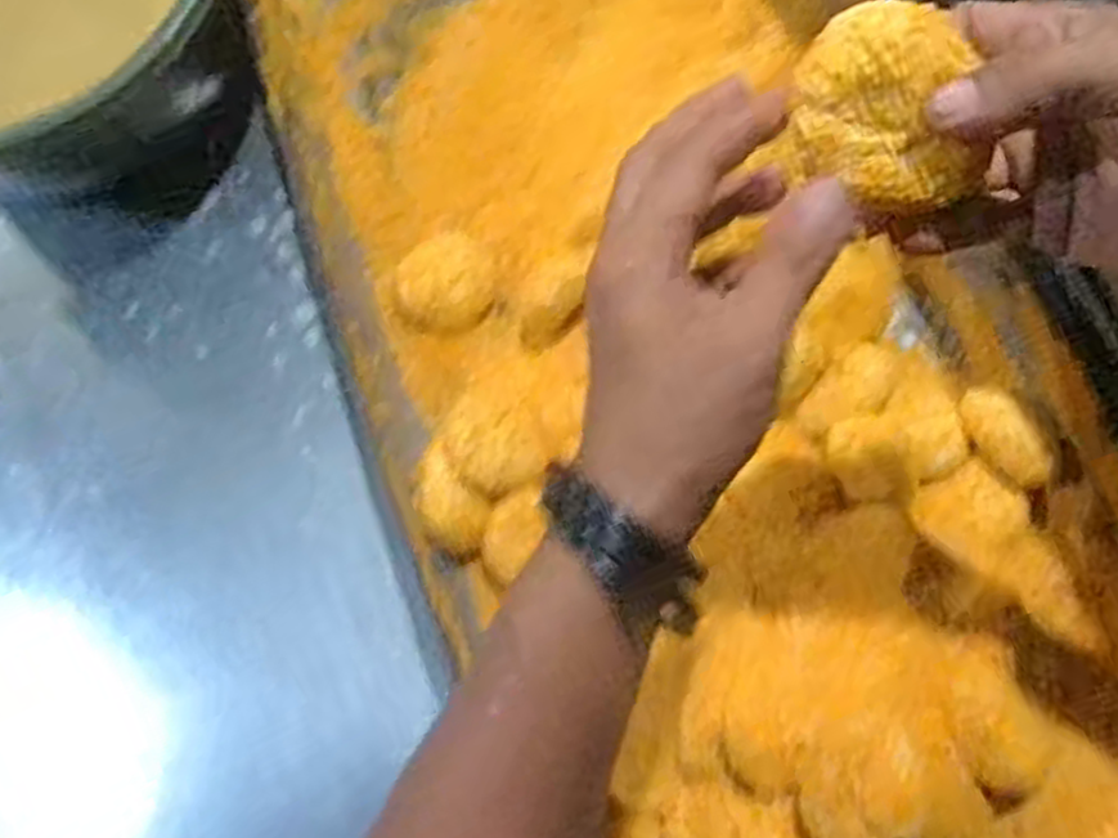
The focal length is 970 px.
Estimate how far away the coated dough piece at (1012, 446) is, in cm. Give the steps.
Endpoints: (966, 390), (1044, 488)
True size ≈ 7.0 cm
Apparent size = √((1044 − 966)² + (488 − 390)²) = 125 px
Depth = focal length × true size / apparent size = 970 × 7.0 / 125 = 54.3 cm
